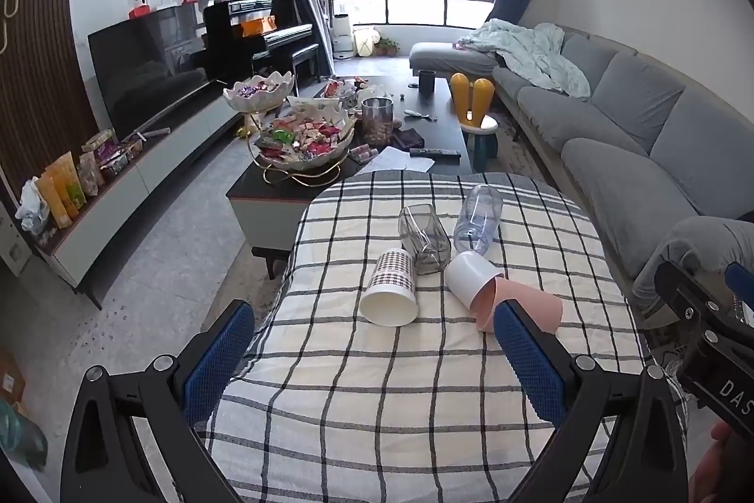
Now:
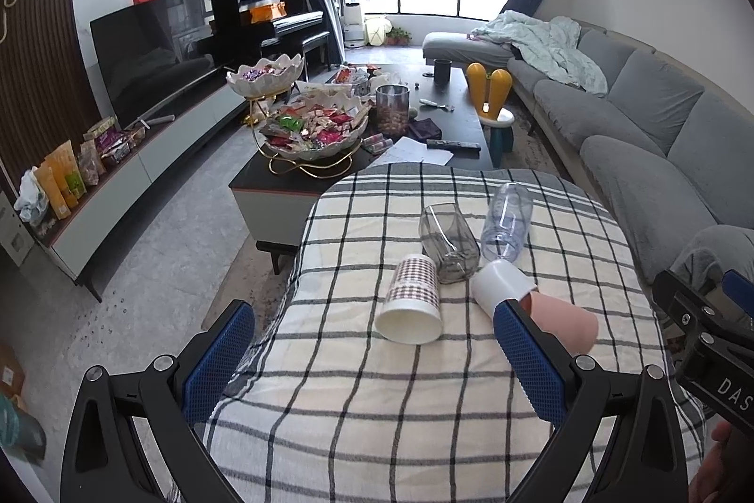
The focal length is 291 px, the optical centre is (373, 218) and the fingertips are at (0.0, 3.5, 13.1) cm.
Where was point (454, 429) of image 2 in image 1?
[432, 400]
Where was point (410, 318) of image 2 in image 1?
[389, 300]
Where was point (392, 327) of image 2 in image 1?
[373, 310]
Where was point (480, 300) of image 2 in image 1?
[453, 288]
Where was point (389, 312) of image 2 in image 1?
[370, 296]
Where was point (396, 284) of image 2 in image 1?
[376, 272]
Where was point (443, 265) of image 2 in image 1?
[418, 257]
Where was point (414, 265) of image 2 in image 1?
[392, 257]
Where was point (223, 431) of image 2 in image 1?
[227, 404]
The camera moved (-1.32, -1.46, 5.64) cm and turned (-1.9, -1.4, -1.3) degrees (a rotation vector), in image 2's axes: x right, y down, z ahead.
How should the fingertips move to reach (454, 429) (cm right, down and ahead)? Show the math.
In image 1: (432, 400)
Lens distortion: too large to triangulate
Depth ~ 23.5 cm
Right of the camera ~ 8.5 cm
Down from the camera ~ 21.9 cm
From the fingertips = (right, down, depth) - fingertips = (8.5, 21.9, 23.5) - (0.0, 3.5, 13.1) = (8.5, 18.4, 10.4) cm
Between the fingers? no
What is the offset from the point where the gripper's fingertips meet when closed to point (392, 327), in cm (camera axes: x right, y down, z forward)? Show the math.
In image 1: (373, 310)
Lens distortion: too large to triangulate
Depth ~ 30.1 cm
Right of the camera ~ 2.0 cm
Down from the camera ~ 11.9 cm
From the fingertips = (right, down, depth) - fingertips = (2.0, 11.9, 30.1) - (0.0, 3.5, 13.1) = (2.0, 8.4, 17.0) cm
Between the fingers? no
